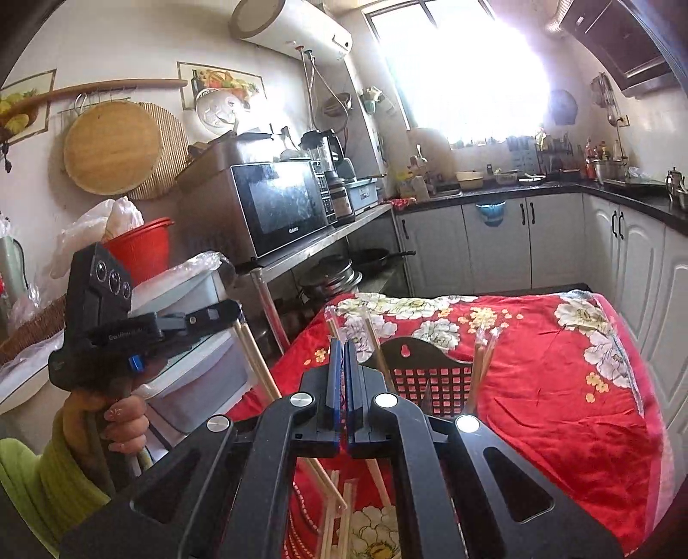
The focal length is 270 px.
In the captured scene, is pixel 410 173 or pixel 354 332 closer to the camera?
pixel 354 332

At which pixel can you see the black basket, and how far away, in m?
(434, 373), 0.298 m

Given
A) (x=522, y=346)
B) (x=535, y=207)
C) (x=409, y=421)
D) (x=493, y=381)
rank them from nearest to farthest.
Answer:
(x=409, y=421) → (x=493, y=381) → (x=522, y=346) → (x=535, y=207)

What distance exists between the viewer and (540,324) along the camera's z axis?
423 mm

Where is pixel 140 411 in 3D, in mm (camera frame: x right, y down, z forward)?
(-172, 110, 156)

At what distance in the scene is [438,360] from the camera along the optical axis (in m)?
0.286

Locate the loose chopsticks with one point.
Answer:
(347, 514)

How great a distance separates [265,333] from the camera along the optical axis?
93.0 cm

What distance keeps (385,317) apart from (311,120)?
151.3 centimetres

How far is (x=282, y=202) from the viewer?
0.759 metres

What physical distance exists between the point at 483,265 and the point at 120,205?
1720 mm

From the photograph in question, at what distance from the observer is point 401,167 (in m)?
1.935

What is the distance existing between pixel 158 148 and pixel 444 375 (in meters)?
1.023

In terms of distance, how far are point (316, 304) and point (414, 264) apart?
0.902 metres

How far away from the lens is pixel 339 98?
61.10 inches

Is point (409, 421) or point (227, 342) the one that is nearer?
point (409, 421)

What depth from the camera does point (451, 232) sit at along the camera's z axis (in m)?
1.485

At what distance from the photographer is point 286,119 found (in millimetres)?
1346

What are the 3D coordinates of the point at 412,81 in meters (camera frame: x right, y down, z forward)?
(0.595, -1.696, 1.687)
